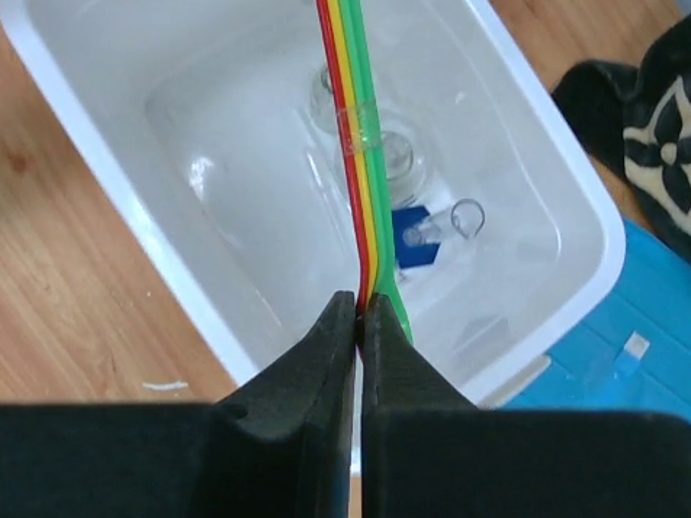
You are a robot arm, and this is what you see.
Question: Depth reading at the spot at [444, 122] (centimeters)? No need to be exact.
Answer: ~43 centimeters

Question: Which would the camera see as farther away: the spot at [633, 102] or the spot at [128, 167]?
Answer: the spot at [633, 102]

Question: Along the viewing direction, how far away is the spot at [497, 34] (centimeters)? No need to be exact.
Answer: ~32 centimeters

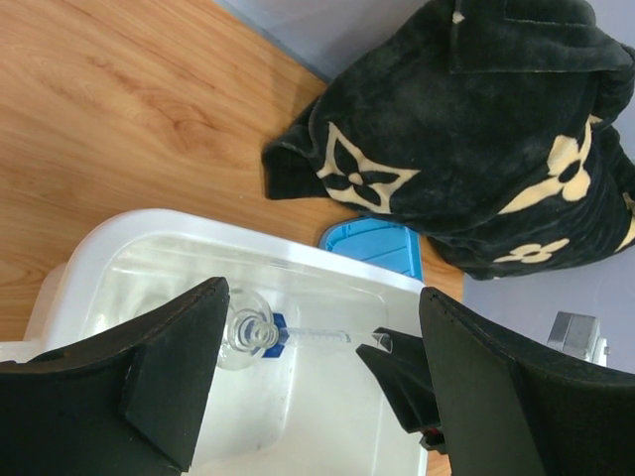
Question: Depth reading at the spot at [193, 198] (centimeters)? No need to be exact.
Answer: ~40 centimeters

Question: Which would the camera see as farther away: the spot at [540, 139] or the spot at [610, 228]?
Answer: the spot at [610, 228]

Question: Along the viewing direction, how far away is the spot at [135, 397] (centimeters)? No need to be exact.
Answer: ~8 centimeters

